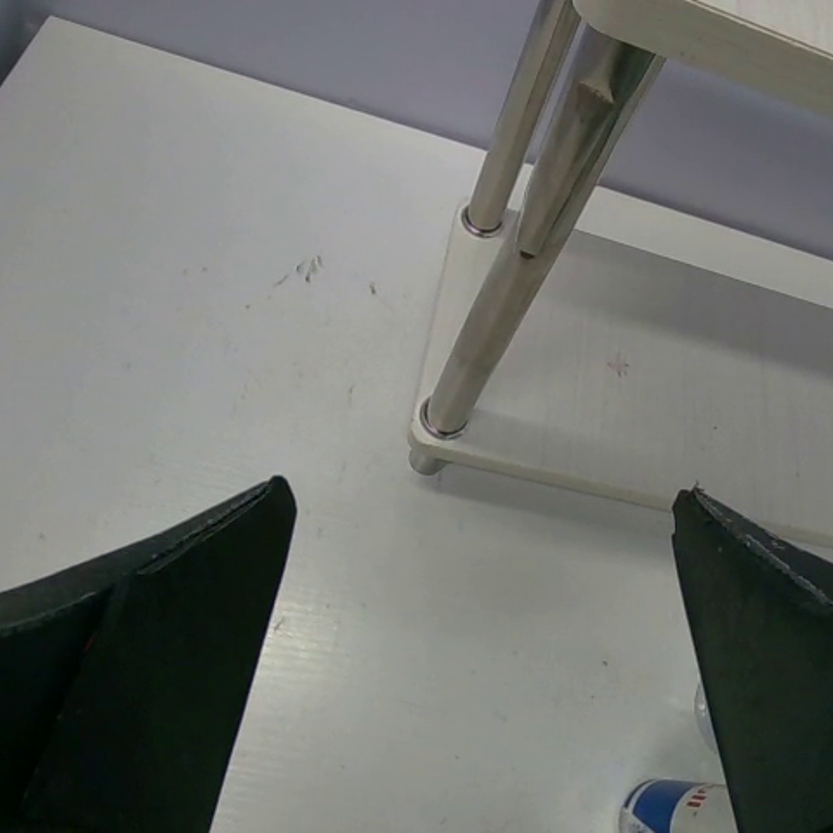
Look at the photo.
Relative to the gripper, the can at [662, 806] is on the right.
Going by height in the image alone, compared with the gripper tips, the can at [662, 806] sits lower.
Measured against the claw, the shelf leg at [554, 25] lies right.
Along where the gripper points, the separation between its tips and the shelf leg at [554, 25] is 0.29 metres.
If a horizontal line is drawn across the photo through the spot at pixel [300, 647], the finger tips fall above it.
